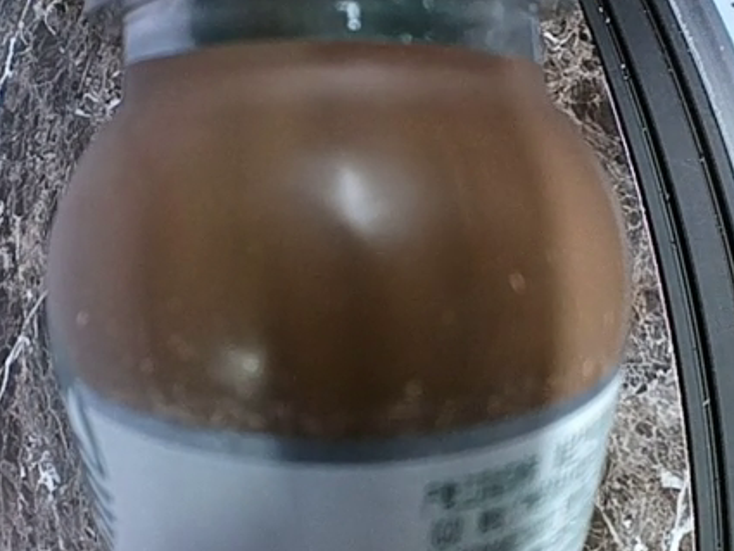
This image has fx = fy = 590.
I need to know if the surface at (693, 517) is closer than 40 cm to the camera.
yes
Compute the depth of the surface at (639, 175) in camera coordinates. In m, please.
0.313 m.
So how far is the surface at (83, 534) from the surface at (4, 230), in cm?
29.1 cm or so.
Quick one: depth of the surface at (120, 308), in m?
Its depth is about 0.046 m.
